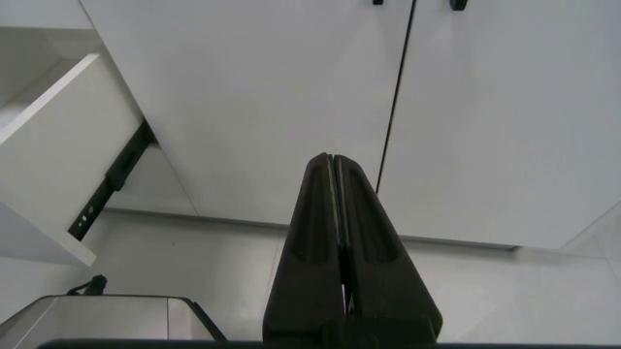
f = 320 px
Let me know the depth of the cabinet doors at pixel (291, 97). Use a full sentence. The camera depth at the cabinet doors at pixel (291, 97) is 0.451 m.
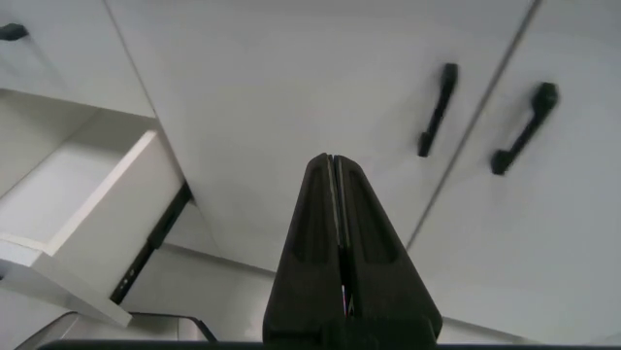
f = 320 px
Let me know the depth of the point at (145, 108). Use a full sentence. The camera depth at the point at (145, 108) is 0.434 m.
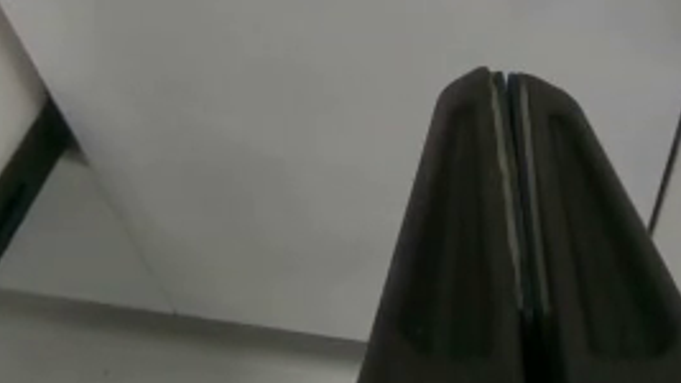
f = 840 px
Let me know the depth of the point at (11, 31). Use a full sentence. The camera depth at the point at (11, 31) is 0.540 m.
